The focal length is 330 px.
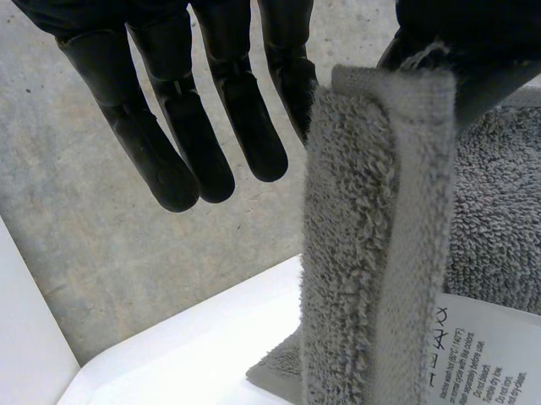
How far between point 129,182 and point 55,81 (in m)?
0.212

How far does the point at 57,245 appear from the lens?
57.4 centimetres

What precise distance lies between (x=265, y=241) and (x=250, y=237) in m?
0.030

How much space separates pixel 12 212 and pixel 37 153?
0.357 ft

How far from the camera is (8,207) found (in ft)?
1.823

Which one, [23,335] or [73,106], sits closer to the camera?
[23,335]

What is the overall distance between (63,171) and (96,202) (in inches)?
2.99

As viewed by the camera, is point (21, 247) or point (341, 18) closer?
point (21, 247)

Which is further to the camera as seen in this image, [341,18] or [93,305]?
[341,18]

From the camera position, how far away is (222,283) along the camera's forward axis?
2.097 feet

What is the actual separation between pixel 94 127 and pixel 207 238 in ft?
0.925

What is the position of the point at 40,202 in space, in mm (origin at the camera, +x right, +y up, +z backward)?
(-398, 6, -566)

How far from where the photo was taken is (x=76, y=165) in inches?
22.77

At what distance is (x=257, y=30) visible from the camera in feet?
2.127

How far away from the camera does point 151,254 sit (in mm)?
609

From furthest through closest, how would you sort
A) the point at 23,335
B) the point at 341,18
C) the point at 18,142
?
1. the point at 341,18
2. the point at 18,142
3. the point at 23,335

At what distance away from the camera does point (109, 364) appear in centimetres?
51.0

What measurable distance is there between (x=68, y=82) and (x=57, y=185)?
18.1 centimetres

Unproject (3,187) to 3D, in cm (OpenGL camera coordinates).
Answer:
(-45.1, 3.0, -55.4)

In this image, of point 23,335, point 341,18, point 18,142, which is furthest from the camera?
point 341,18

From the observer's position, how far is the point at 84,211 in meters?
0.583

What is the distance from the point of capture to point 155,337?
1.779 ft

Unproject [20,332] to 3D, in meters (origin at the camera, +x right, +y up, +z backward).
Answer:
(-0.356, -0.182, -0.467)
